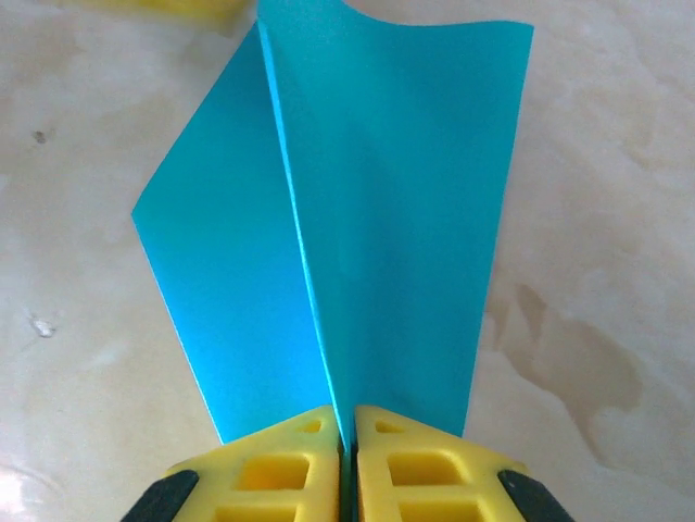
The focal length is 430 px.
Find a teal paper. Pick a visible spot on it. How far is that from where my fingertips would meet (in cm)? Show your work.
Where the fingertips would meet: pixel (350, 427), depth ≈ 9.3 cm
Teal paper: pixel (389, 140), depth ≈ 13.0 cm
Ahead = object depth − fingertip depth = 13.0 − 9.3 = 3.7 cm
Right of the fingertips ≈ 1.2 cm
Down from the fingertips ≈ -7.3 cm
Total distance = √(ahead² + right² + down²) = √(3.7² + 1.2² + (-7.3)²) = 8.3 cm
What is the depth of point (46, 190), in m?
0.113
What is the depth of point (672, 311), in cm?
11.8
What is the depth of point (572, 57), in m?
0.158
